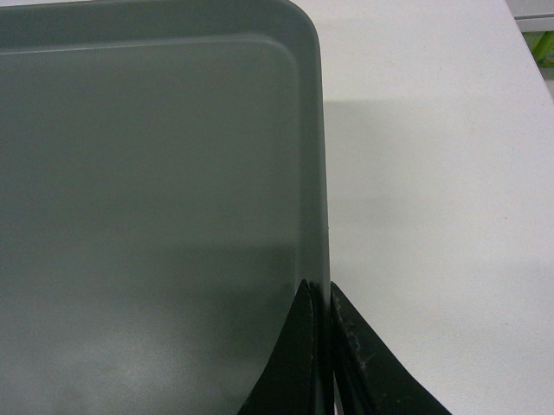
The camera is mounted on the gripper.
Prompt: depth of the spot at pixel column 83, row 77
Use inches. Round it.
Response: Looks like 6in.

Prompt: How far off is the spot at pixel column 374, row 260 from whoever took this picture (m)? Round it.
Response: It's about 0.19m away.

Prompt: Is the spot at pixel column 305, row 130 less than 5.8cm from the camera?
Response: No.

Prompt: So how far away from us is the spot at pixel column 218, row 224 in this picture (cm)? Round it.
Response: The spot at pixel column 218, row 224 sits about 12cm away.

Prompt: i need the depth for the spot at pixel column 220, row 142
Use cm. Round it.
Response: It's roughly 14cm from the lens.

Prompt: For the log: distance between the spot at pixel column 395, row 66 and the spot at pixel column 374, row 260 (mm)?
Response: Roughly 155mm.

